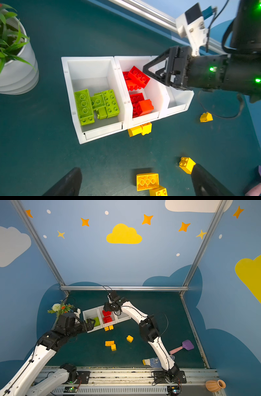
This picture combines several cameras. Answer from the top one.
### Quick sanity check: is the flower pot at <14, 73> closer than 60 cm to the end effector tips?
Yep.

